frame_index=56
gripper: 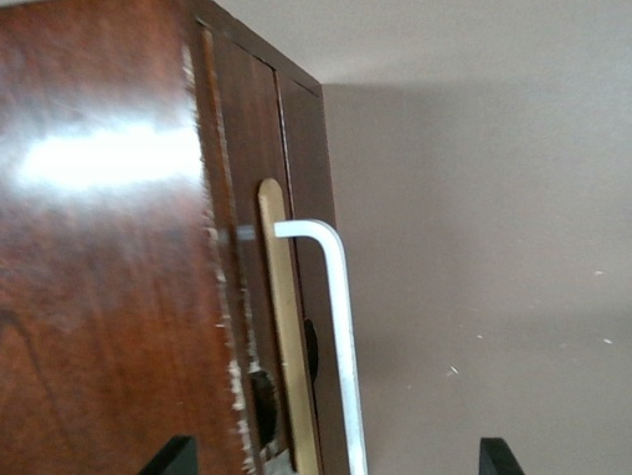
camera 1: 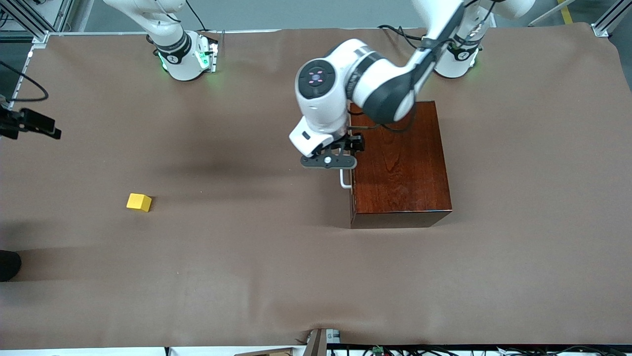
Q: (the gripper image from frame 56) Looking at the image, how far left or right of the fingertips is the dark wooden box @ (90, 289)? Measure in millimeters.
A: 101 millimeters left
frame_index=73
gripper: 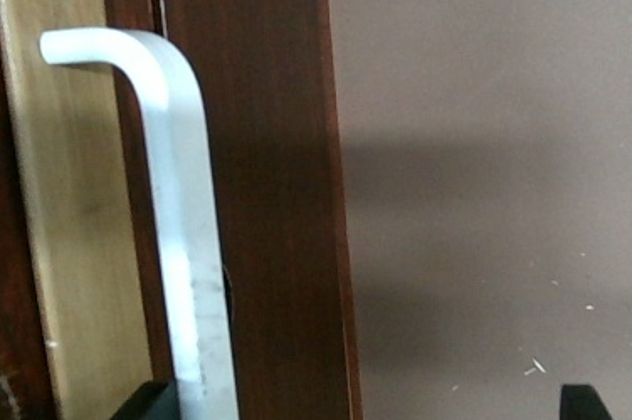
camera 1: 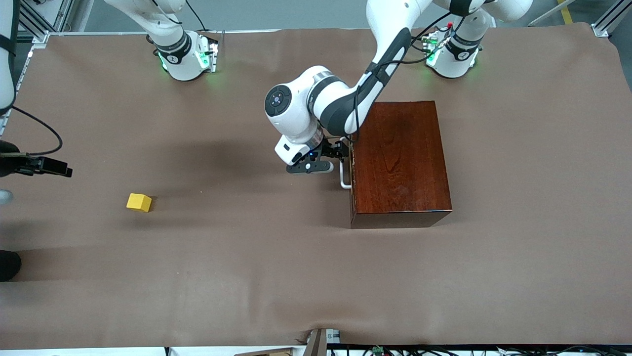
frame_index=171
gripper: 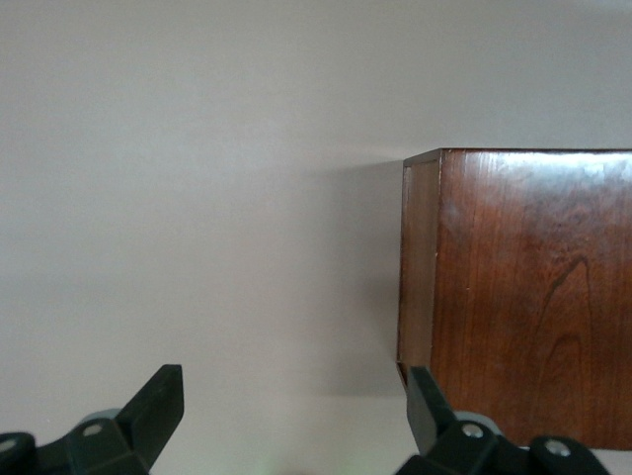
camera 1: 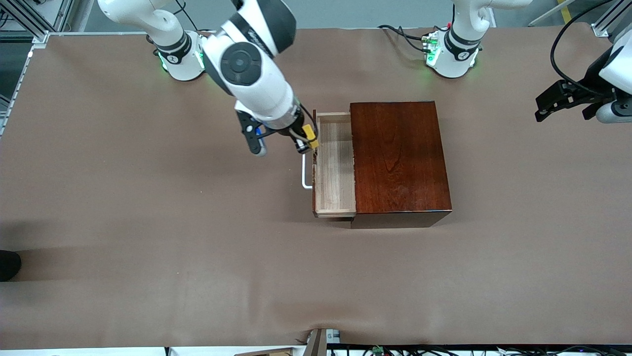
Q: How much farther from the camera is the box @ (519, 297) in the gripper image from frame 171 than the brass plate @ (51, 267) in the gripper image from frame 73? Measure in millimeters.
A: 278 millimeters
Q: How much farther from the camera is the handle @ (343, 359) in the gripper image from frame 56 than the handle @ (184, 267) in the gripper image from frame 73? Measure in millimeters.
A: 100 millimeters
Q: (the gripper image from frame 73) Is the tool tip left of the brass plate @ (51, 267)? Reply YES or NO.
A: NO
